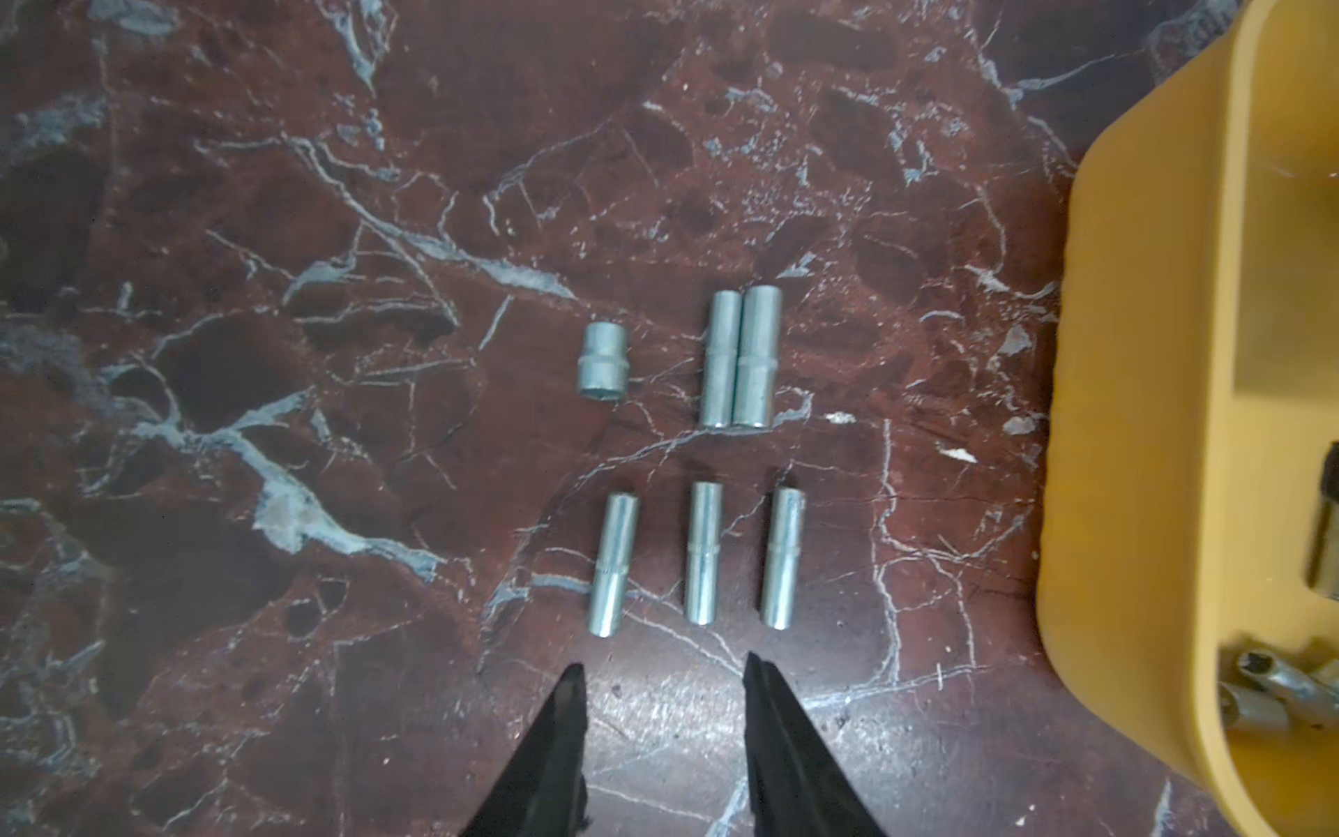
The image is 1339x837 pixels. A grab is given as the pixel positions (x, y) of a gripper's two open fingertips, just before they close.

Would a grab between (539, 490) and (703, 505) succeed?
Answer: No

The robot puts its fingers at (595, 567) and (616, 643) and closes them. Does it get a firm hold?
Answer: No

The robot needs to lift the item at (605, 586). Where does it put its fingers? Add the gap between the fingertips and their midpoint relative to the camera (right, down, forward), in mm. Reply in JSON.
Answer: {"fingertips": [[568, 550], [660, 566]], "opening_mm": 34, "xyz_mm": [-19, 48, 170]}

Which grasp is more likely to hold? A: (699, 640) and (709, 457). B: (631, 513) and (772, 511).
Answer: A

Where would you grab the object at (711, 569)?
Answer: [[655, 544], [746, 551]]

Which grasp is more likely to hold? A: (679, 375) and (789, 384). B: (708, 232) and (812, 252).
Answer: A

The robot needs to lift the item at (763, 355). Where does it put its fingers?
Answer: [[673, 356], [801, 367]]

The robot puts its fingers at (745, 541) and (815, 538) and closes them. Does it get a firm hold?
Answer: Yes

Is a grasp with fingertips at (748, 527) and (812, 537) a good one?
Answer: Yes

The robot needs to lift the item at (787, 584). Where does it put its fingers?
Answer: [[734, 547], [822, 558]]

